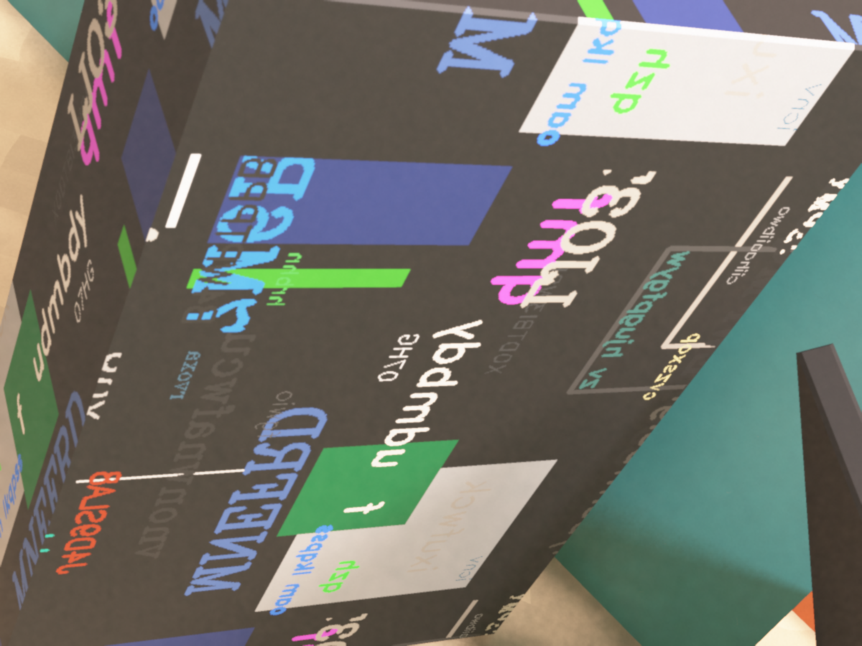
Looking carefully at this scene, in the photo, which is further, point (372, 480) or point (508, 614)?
point (508, 614)

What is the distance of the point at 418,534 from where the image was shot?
0.383m

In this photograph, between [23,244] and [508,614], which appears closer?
[23,244]

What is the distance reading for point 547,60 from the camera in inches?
10.19

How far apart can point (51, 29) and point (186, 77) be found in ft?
1.075

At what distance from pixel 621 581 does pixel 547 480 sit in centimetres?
9.5

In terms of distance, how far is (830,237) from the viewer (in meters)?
0.372

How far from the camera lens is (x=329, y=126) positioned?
25.4 cm

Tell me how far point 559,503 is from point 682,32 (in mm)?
164

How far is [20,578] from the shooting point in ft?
1.139

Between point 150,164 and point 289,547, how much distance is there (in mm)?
136

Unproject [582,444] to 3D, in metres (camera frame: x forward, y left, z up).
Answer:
(0.374, -0.038, -0.030)

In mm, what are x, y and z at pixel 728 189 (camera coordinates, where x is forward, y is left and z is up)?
(307, -61, 27)

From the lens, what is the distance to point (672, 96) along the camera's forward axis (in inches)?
10.92

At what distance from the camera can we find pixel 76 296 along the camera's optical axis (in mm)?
301

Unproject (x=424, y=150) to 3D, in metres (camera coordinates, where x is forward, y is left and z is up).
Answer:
(0.267, 0.001, 0.031)

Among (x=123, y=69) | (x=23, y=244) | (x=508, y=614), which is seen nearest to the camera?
(x=123, y=69)

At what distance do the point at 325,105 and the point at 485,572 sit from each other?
19.8 centimetres

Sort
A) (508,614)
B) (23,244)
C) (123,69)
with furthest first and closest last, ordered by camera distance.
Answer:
1. (508,614)
2. (23,244)
3. (123,69)

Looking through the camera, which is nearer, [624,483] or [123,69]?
[123,69]

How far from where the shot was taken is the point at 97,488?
31.8 centimetres

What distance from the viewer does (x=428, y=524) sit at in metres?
0.381

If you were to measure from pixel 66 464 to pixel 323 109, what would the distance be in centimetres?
10.5
